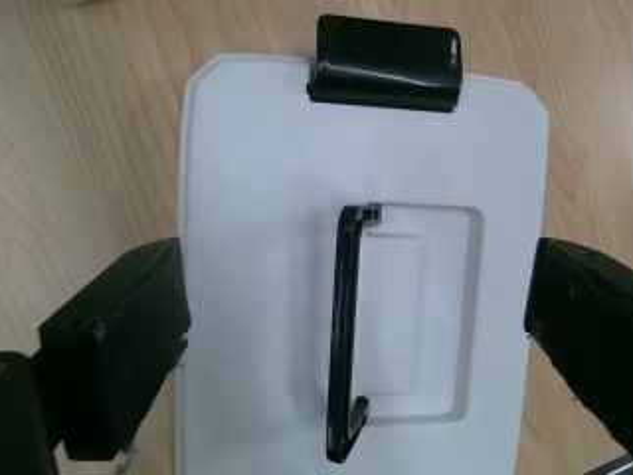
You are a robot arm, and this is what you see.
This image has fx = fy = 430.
The scene depth at the lid seen at x=262, y=149 is 19.0 cm.
The handle seen at x=345, y=337 sits 16.6 cm from the camera.
Seen from the camera, point x=630, y=379 lies at a depth of 6.4 cm.
